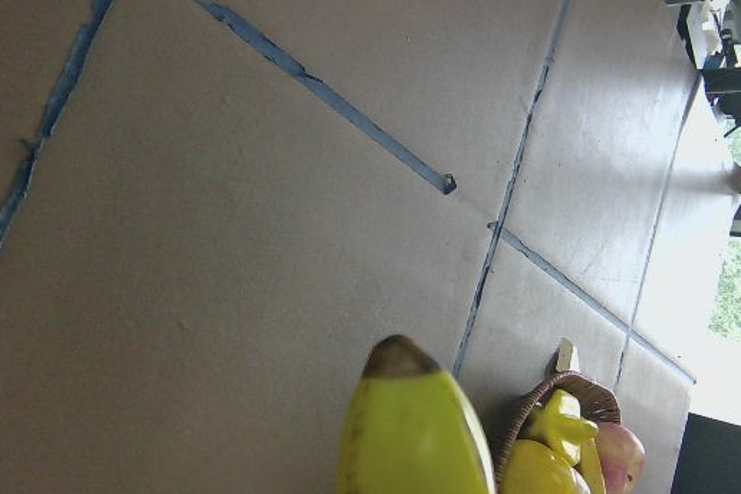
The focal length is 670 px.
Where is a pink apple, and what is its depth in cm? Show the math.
Location: (621, 451)
Endpoints: (615, 423), (630, 492)
Size in pixels = sqrt((630 - 615)^2 + (492 - 423)^2) = 71 px
True size: about 7.4 cm
Depth = focal length * true size / size in pixels = 670 * 7.4 / 71 = 69.8 cm
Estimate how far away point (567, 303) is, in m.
0.743
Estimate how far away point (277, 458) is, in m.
0.431
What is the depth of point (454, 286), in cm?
56.4
